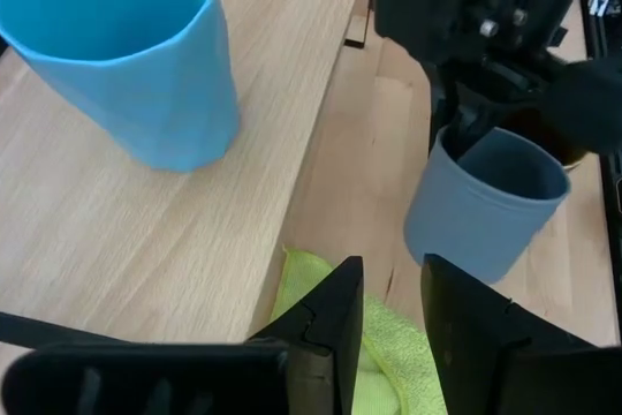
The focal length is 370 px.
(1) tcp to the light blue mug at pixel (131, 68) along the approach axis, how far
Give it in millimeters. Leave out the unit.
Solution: 59
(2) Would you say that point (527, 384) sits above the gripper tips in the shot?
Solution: no
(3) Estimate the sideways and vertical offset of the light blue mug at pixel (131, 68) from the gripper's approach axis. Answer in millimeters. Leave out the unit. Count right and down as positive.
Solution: (-99, -58)
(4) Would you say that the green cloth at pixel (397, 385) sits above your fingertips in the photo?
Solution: no
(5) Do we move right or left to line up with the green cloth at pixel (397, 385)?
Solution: right
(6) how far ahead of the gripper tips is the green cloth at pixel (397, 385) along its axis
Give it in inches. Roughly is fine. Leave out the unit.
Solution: 5
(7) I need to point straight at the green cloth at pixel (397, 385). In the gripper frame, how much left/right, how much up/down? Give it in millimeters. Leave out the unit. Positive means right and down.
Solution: (22, 176)
